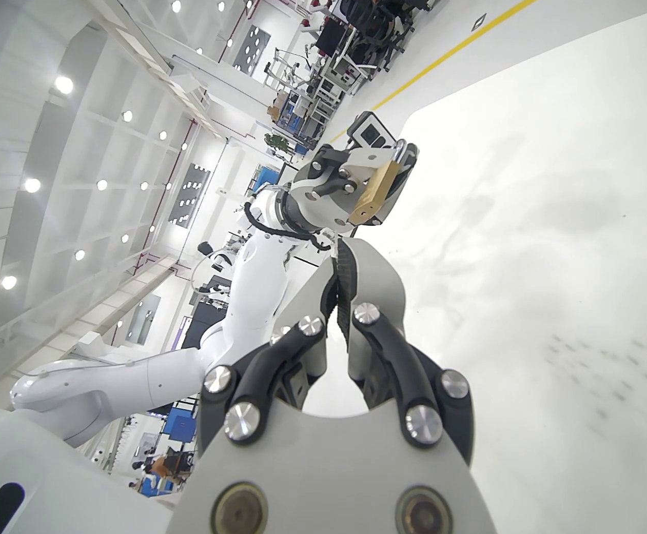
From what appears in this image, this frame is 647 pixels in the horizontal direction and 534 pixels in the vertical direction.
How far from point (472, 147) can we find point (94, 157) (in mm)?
4695

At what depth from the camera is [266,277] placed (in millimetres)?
353

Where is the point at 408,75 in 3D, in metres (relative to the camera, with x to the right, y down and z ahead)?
(0.934, -2.081, 2.503)

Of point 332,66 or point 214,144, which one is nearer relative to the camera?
point 332,66

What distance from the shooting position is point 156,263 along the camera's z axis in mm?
5677

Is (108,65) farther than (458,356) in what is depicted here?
Yes

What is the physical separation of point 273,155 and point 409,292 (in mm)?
6086

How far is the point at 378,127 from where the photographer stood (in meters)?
0.257

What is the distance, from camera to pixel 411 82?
7.742 ft

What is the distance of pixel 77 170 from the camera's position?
117.85 inches

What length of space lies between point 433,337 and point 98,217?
5.324 meters

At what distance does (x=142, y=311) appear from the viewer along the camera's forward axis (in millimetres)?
5423

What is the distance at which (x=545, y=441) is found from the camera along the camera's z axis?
0.603ft

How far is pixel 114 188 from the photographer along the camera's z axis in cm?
391.5

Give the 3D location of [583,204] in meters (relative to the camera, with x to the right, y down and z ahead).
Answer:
(0.244, -0.058, 0.212)

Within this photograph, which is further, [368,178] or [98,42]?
[98,42]

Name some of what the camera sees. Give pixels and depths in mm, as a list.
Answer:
- lock [374,194]: 161 mm

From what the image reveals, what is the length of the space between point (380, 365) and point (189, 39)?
19.025 ft
